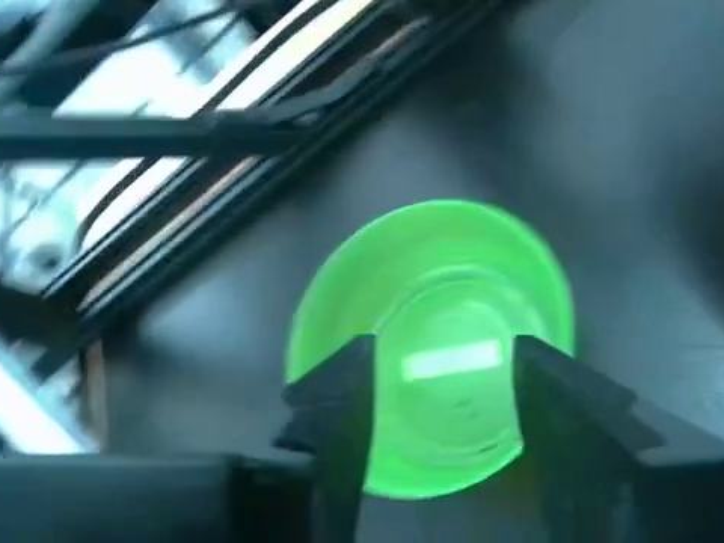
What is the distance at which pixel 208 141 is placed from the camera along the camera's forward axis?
324 millimetres

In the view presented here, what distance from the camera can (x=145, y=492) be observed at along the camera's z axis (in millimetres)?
36

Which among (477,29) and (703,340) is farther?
(477,29)

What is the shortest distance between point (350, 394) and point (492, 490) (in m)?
0.18

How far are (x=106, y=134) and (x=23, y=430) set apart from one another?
18.6cm

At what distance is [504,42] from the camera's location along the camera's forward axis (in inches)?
13.52

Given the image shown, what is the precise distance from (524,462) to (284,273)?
22.0cm

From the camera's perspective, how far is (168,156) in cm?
31.6

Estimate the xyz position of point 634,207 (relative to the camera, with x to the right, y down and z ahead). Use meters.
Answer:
(0.143, -0.034, 0.248)

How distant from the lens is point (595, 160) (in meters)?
0.27

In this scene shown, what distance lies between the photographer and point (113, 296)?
409 millimetres

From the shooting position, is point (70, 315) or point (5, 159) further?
point (70, 315)

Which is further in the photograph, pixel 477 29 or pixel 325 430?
pixel 477 29

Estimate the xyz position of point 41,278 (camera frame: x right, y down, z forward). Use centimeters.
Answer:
(-23.5, 0.5, 37.3)

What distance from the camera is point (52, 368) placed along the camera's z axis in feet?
1.28

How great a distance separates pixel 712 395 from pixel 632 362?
0.03m

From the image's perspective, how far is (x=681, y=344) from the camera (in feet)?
0.68
